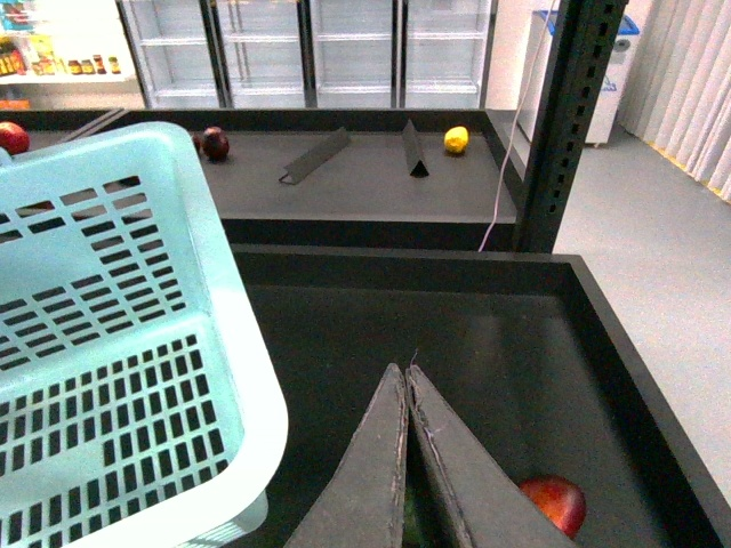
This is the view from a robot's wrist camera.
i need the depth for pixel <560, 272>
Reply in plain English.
It's roughly 762 millimetres from the lens.
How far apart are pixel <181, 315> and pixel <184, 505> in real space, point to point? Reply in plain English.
It comes to 301 millimetres.
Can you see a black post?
yes
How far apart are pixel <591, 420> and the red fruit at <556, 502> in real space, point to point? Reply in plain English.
They're about 168 millimetres apart.
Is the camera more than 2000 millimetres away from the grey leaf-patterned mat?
The camera can't see the grey leaf-patterned mat from here.
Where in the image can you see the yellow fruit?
<455, 139>
